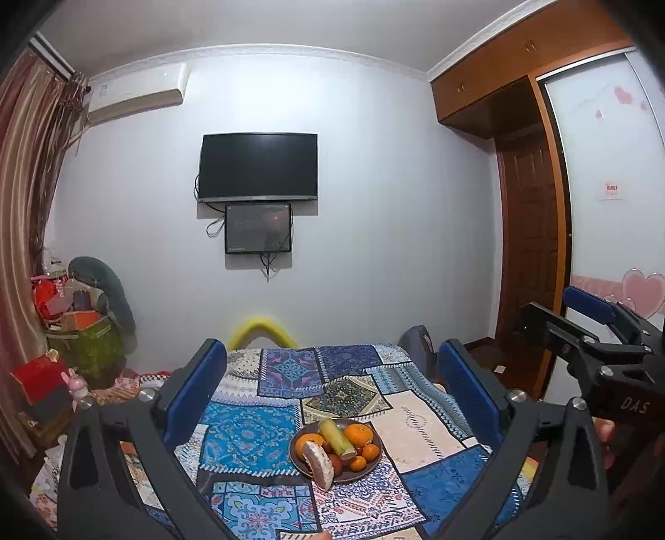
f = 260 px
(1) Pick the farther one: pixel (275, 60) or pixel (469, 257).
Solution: pixel (469, 257)
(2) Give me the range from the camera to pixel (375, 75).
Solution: 158 cm
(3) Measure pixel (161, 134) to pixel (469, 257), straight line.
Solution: 252 cm
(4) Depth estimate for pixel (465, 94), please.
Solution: 137 cm
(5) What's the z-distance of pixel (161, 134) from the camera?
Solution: 122 cm
